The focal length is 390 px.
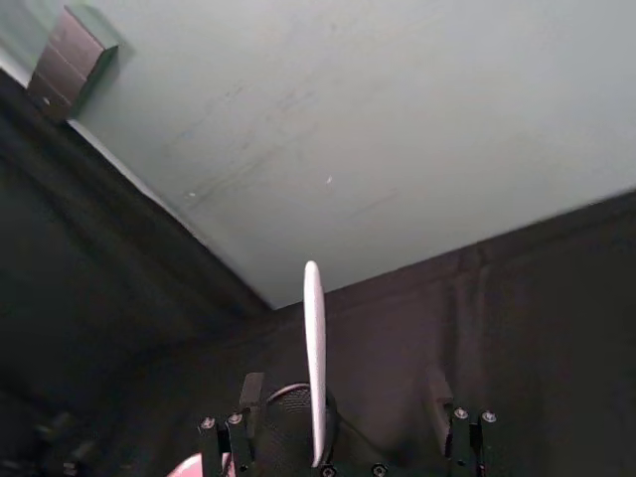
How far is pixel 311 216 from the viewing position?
0.871m

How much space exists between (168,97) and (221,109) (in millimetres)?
116

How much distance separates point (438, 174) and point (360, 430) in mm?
505

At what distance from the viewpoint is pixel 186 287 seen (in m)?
1.024

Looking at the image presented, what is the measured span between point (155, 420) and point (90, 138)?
66.4 cm

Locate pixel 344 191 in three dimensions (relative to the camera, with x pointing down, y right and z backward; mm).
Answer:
(-98, 55, -801)

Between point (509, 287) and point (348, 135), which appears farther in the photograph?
point (348, 135)

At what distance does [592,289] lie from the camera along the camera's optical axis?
293 millimetres

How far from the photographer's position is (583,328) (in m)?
0.278

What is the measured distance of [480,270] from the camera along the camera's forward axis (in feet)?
1.243

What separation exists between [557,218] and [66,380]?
3.261 ft

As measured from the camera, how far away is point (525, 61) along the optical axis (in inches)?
22.21

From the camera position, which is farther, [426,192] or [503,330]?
[426,192]

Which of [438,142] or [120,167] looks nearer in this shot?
[438,142]

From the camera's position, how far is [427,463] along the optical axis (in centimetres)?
28.7

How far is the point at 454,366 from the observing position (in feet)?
1.074

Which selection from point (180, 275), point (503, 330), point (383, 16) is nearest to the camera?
point (503, 330)

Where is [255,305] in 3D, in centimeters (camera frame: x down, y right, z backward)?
(18.4, -17.1, -108.4)

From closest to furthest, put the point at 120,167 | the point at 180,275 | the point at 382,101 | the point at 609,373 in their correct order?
the point at 609,373
the point at 382,101
the point at 120,167
the point at 180,275

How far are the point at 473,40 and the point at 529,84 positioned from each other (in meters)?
0.109

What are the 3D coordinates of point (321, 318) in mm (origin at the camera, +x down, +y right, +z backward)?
(44, 2, -218)

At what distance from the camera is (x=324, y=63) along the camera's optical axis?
0.647 metres

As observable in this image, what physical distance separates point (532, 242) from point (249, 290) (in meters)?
0.826
